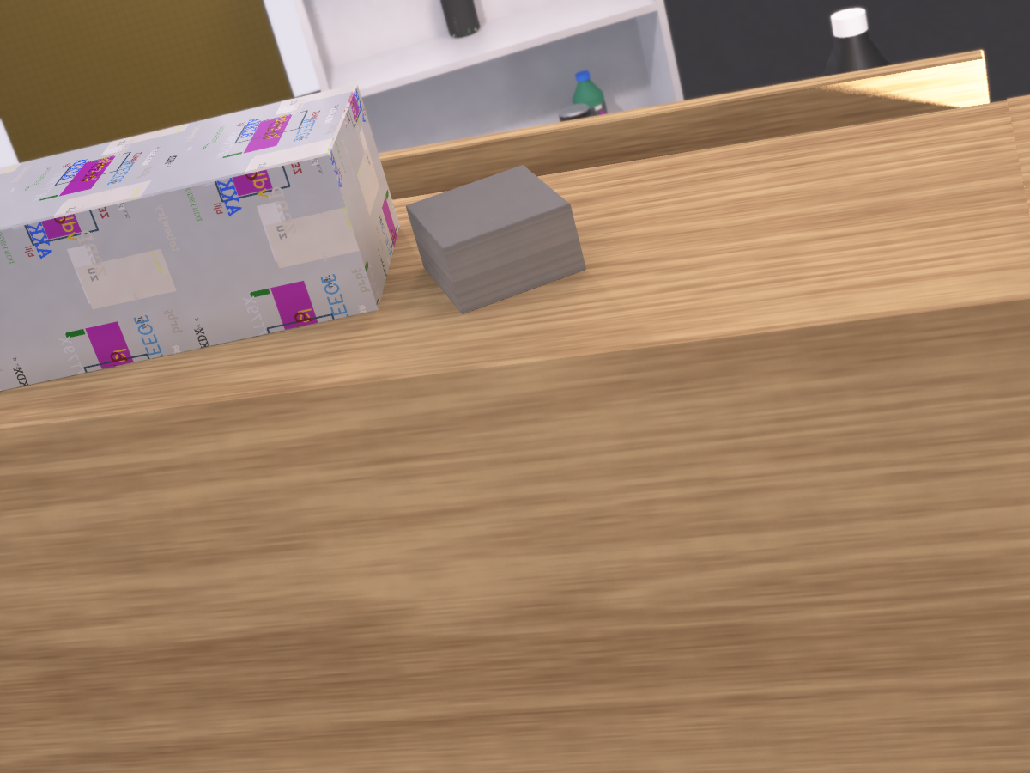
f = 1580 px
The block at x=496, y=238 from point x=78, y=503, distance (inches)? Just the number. 7.7
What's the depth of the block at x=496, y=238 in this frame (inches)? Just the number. 23.4
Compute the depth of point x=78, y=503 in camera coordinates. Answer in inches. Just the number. 24.6
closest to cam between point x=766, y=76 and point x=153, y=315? point x=153, y=315
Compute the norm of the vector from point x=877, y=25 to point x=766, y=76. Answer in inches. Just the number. 17.2
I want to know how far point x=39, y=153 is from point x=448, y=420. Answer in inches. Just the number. 114.5
